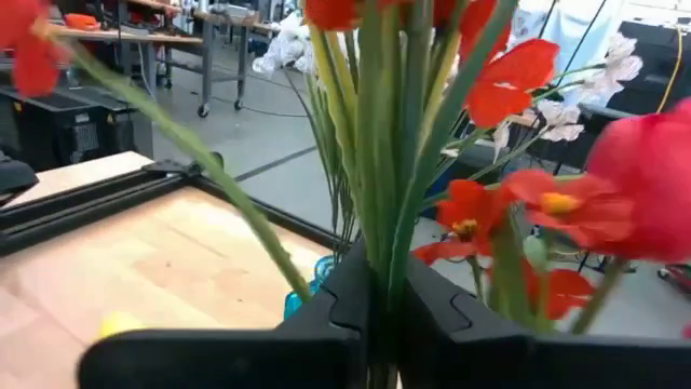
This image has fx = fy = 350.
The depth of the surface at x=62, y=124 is 1747 millimeters.
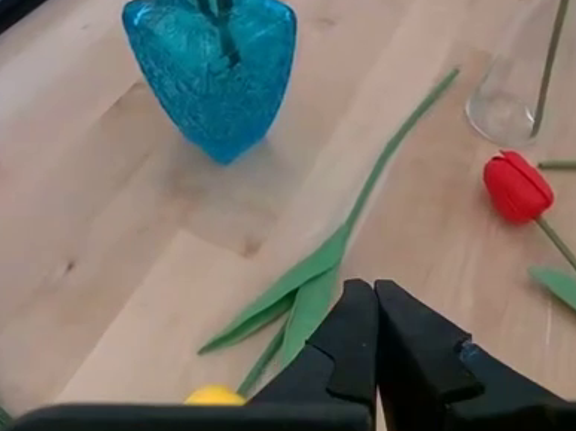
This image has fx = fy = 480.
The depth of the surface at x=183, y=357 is 250 millimeters.
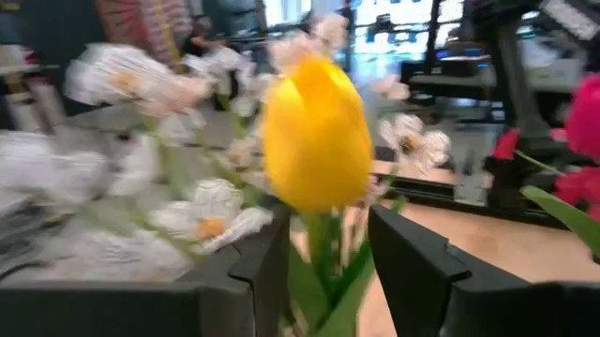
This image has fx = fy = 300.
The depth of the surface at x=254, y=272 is 61 millimeters.
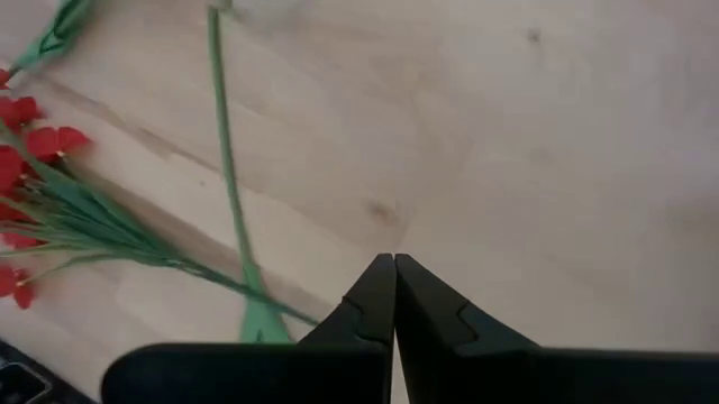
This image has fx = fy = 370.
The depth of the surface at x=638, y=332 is 215 millimeters.
